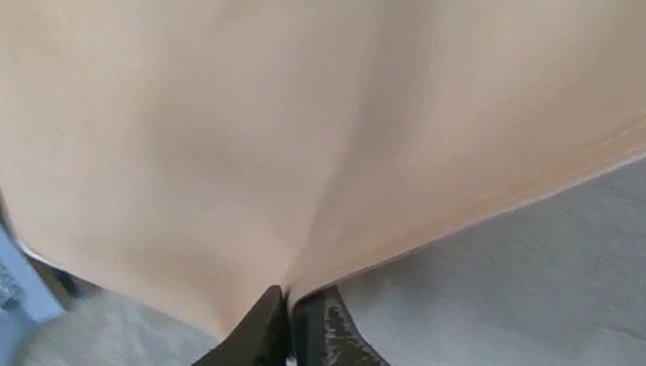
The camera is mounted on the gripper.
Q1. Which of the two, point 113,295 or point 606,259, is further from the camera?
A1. Point 113,295.

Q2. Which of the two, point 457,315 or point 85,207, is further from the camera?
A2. Point 85,207.

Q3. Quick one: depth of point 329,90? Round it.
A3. ~15cm.

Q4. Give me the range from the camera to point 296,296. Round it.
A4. ~14cm.

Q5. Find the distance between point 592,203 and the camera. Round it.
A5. ~13cm.

